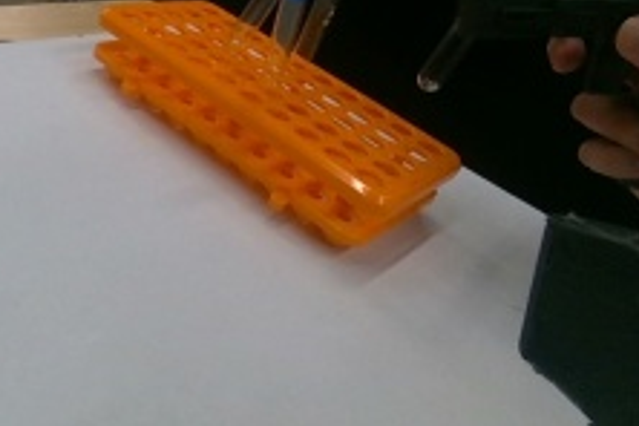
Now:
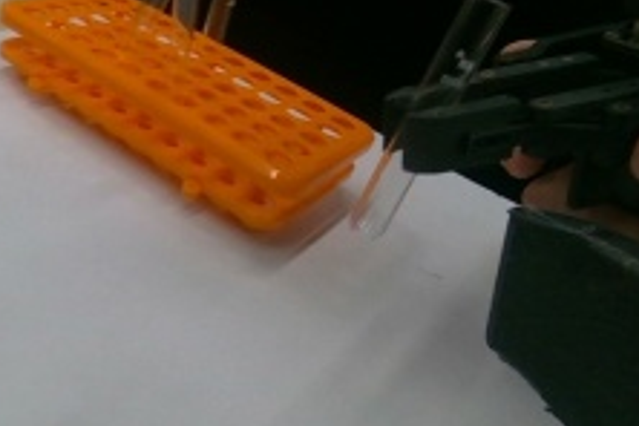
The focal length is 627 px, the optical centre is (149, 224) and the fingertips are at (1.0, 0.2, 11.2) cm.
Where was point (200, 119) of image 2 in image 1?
[292, 132]
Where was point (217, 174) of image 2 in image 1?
[305, 187]
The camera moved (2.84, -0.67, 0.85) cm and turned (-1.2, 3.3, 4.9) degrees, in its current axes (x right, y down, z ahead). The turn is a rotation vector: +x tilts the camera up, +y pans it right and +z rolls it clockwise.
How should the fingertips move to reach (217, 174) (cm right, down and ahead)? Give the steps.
In image 1: (305, 187)
Lens distortion: small
Corrected for the turn = (305, 187) rotated by (1.2, -3.3, -4.9) degrees = (263, 163)
Disparity in x = 263 − 217 = 46 px
Pixels from centre = 263 − 149 = 114 px
Depth = (focal length × move right − pixels from centre × move ahead) ÷ disparity = (627 × 2.84 − 114 × 0.85) ÷ 46 = (1780.68 − 96.9) ÷ 46 = 1683.78 ÷ 46 = 36.6 cm
Right of the camera = (x − centre x) × depth ÷ focal length = (217 − 149) × 36.6 ÷ 627 = 4.0 cm
Down from the camera = (y − centre y) × depth ÷ focal length = (174 − 224) × 36.6 ÷ 627 = -2.9 cm
Offset = (right, down, depth) − fingertips = (4.0, -2.9, 36.6) − (1.0, 0.2, 11.2) = (3.0, -3.1, 25.4) cm
Between the fingers? no
